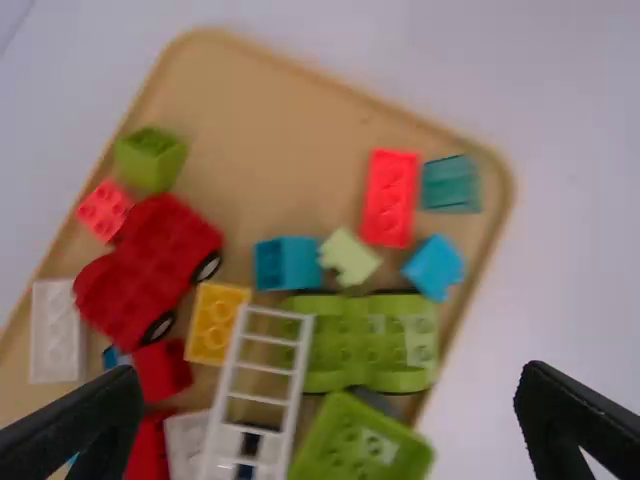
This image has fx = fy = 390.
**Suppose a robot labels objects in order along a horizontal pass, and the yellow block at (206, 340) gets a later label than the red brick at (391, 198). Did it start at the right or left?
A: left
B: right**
B

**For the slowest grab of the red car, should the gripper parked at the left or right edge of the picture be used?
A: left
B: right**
B

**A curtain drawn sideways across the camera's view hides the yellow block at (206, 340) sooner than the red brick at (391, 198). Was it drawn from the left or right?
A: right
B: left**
B

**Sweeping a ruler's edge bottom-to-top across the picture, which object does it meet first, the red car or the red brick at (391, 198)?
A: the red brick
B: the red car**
B

